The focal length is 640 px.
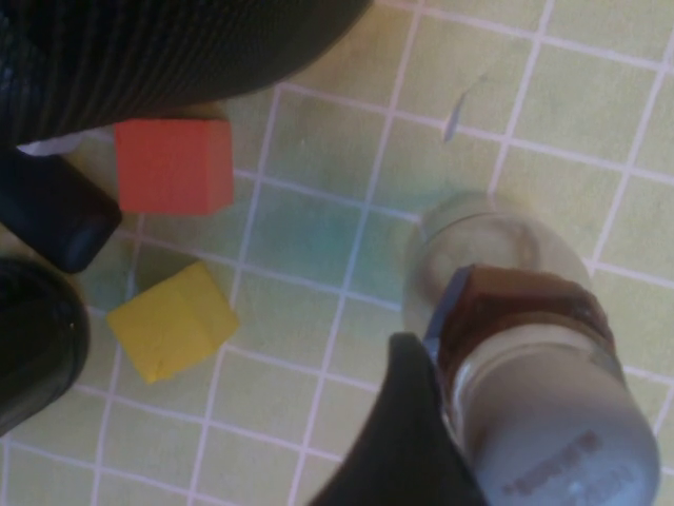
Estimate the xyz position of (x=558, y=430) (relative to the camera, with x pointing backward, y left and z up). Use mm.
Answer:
(-100, -35, -25)

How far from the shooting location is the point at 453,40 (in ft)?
0.84

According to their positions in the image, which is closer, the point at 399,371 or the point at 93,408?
the point at 399,371

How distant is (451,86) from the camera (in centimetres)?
26.2

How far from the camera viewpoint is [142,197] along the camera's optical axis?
0.25 m

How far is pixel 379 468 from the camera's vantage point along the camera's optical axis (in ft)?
0.24

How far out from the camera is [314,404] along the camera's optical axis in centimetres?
30.6

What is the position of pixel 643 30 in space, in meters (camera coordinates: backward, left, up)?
(-0.248, -0.119, 0.091)

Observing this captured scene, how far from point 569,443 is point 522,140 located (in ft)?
0.62

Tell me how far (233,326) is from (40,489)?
0.493 feet

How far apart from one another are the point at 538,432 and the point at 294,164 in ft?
0.65

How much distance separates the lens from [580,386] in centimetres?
10.4

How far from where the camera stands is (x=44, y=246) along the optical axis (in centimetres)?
25.9

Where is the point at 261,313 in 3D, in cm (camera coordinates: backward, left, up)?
(-29.9, 3.4, -2.2)

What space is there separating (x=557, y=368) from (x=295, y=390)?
21.2cm

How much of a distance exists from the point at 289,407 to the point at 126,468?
86mm

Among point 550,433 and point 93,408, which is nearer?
point 550,433

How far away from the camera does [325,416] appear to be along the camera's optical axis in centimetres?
30.8

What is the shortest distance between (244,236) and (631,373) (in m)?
0.18

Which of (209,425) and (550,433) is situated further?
(209,425)

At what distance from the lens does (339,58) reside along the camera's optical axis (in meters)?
0.26
